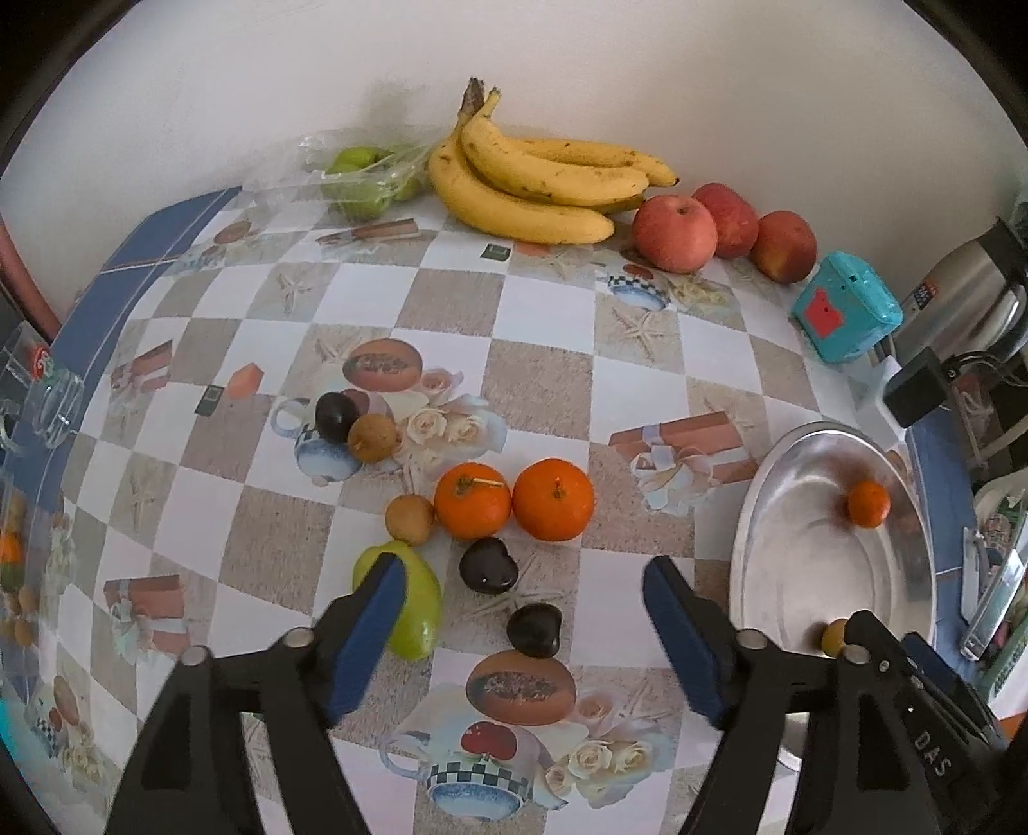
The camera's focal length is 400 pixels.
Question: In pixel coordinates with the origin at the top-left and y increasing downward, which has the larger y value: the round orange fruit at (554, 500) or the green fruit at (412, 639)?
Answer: The green fruit.

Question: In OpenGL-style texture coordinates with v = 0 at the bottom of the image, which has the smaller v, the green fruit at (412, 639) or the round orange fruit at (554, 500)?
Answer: The green fruit.

